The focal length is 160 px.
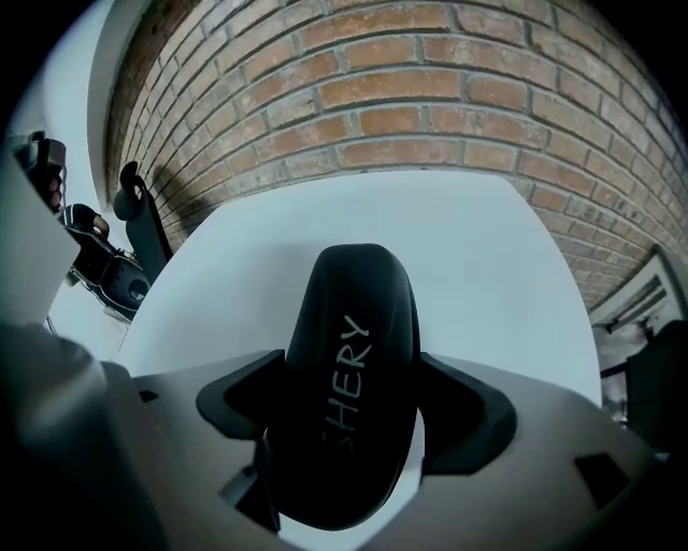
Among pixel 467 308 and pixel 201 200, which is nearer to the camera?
pixel 467 308

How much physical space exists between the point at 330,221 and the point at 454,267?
7.06 inches

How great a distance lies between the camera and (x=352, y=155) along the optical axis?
0.282 metres

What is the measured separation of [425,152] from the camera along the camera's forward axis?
239mm

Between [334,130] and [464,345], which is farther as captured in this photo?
[334,130]

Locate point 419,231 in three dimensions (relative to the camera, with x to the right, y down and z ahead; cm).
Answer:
(9.2, -5.3, 18.5)

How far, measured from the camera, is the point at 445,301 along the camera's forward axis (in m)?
0.132

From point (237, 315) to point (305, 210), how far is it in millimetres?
206

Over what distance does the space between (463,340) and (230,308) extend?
263mm

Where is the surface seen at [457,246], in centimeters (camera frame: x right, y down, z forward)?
(12.6, -3.2, 15.9)

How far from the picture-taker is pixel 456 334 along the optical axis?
11.5cm

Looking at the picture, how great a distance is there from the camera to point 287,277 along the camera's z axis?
197mm

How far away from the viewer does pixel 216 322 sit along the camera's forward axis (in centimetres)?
18.2

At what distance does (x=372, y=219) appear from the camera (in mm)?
220

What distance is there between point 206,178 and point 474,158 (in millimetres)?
712

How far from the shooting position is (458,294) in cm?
13.2

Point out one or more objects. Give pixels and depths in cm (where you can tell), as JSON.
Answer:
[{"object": "desk", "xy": [484, 269], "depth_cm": 13.5}, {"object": "glasses case", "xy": [355, 313]}]
